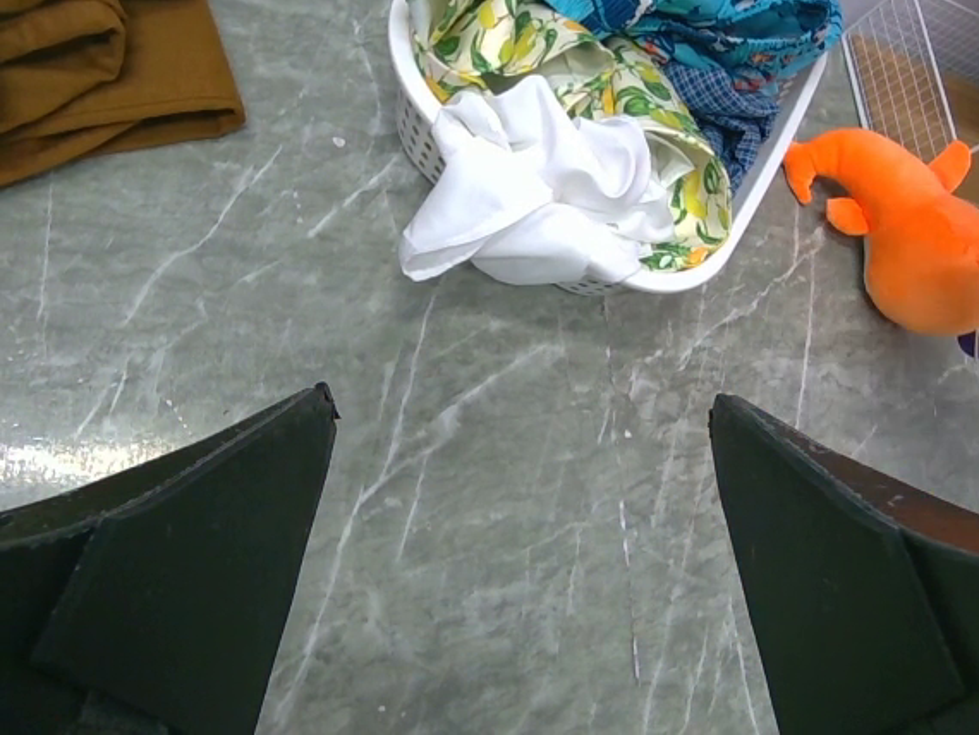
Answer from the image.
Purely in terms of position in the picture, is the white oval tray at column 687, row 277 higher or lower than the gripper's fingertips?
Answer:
Higher.
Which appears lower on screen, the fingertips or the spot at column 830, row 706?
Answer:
The spot at column 830, row 706.
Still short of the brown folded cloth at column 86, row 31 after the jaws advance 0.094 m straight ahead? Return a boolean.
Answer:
true
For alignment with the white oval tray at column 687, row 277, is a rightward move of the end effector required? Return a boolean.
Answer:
true
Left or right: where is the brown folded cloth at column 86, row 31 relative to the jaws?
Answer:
Left.
